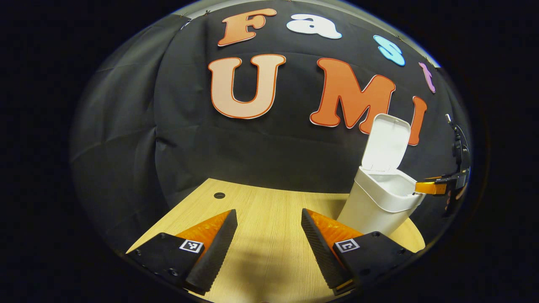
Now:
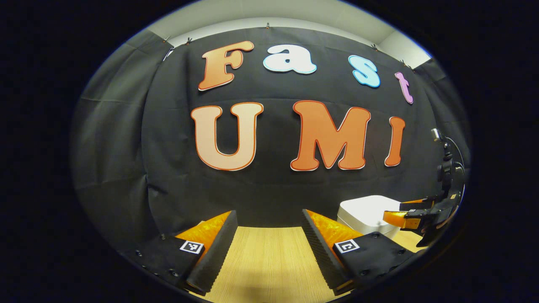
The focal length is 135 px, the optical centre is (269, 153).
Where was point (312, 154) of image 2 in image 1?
[333, 109]
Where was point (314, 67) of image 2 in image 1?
[339, 35]
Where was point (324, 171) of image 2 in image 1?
[344, 131]
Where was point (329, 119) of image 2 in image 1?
[353, 79]
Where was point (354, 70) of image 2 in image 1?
[380, 46]
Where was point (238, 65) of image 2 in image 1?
[261, 26]
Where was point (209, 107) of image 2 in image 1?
[228, 58]
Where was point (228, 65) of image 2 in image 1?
[250, 26]
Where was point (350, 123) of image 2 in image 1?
[375, 88]
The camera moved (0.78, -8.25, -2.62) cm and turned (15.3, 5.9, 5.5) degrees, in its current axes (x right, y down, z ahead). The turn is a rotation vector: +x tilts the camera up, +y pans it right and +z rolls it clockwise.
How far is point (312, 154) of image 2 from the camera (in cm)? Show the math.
Same point in image 1: (333, 109)
Lens distortion: too large to triangulate
Depth by eye ≈ 53.6 cm
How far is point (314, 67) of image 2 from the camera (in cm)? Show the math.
Same point in image 1: (339, 35)
Lens distortion: too large to triangulate
Depth by eye ≈ 48.5 cm
